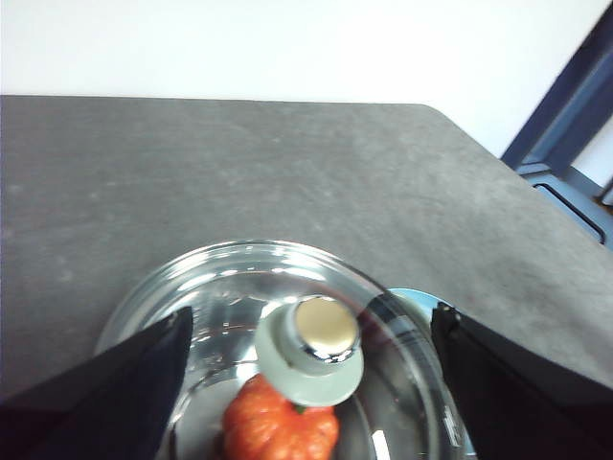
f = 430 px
displacement to the pumpkin seen at x=280, y=425, fingertip origin, gripper axes
In cm, please. A rough figure will do. Number only. Count right and down and forward as positive.
=> -2, 14, 10
